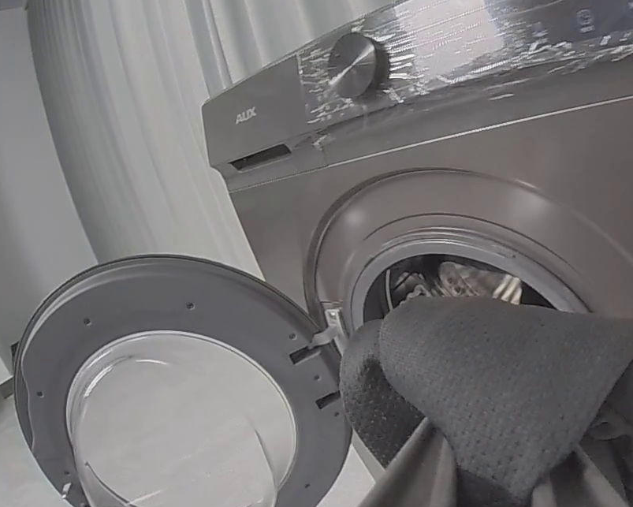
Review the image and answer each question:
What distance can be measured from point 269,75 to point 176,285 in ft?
0.866

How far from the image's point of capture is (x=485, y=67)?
26.6 centimetres

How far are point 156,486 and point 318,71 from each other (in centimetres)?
58.6

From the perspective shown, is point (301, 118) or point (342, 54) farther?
point (301, 118)

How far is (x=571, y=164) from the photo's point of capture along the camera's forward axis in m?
0.260

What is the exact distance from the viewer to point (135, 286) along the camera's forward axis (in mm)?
507

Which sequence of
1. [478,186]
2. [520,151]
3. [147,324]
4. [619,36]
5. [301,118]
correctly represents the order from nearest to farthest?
[619,36] < [520,151] < [478,186] < [301,118] < [147,324]

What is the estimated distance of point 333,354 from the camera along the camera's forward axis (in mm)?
573

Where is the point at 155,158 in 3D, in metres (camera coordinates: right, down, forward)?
(-0.807, -0.437, 2.055)

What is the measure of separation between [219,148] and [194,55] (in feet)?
3.622

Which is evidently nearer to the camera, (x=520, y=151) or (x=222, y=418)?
(x=520, y=151)

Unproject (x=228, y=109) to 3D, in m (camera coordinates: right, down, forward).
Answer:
(-0.117, -0.176, 0.520)

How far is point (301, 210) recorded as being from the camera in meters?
0.501

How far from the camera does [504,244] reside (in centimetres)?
34.4

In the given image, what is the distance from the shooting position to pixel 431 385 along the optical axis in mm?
83

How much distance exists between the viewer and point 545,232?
1.012 feet

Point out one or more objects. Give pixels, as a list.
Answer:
- garment [497,378]

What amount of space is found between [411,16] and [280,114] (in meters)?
0.191
